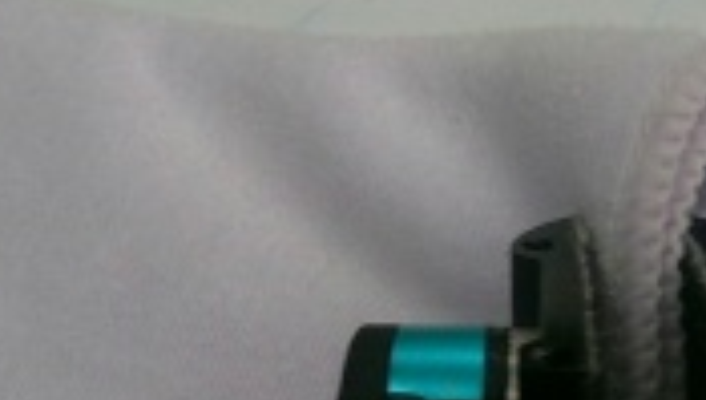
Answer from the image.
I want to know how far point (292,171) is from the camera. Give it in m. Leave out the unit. 0.162
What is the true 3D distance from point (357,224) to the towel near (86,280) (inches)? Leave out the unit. 2.1
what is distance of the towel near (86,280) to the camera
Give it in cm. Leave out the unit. 17.1
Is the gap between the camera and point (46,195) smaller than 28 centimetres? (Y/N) Y
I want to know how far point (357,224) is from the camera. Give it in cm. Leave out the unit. 14.8
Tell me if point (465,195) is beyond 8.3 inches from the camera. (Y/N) N
